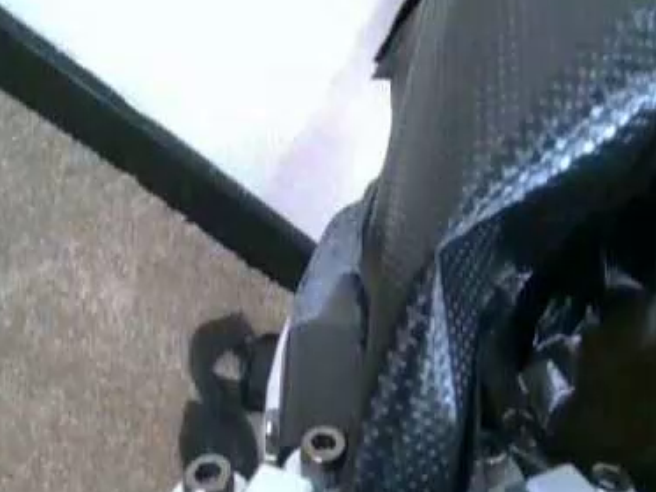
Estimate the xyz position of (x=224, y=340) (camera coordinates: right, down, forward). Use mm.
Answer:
(-81, 55, 438)

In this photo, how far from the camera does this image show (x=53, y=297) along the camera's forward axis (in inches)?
14.62

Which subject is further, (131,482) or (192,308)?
(192,308)

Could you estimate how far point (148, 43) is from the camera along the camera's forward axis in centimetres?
37.1

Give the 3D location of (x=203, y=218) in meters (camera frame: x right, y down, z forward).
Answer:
(-0.099, -0.016, 0.453)

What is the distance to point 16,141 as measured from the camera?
395 millimetres

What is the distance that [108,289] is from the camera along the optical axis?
397 mm

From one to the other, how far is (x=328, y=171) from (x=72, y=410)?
21.2 centimetres

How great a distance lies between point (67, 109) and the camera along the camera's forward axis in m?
0.41

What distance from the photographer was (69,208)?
1.313 feet

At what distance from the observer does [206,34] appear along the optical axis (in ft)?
1.18

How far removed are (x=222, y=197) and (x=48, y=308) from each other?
0.454 feet

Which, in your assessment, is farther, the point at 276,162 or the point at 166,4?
the point at 276,162

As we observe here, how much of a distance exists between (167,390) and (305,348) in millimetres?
305

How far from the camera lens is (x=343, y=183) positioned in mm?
424

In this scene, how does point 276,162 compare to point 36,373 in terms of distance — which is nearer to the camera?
point 36,373

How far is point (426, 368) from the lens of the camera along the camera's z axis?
80 mm

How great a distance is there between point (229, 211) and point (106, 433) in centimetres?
15.6

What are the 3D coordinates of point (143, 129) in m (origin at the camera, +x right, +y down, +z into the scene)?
(-0.132, -0.062, 0.409)

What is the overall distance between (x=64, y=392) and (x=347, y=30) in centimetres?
24.6

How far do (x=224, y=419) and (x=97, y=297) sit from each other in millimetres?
111
